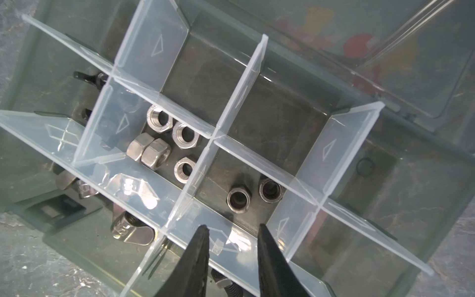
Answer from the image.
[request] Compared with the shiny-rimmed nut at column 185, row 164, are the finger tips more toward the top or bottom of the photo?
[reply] bottom
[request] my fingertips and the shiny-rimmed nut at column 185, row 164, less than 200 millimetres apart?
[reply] yes
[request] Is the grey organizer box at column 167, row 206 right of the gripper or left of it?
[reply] left
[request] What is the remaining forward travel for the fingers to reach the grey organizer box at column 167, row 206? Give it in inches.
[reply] 1.2
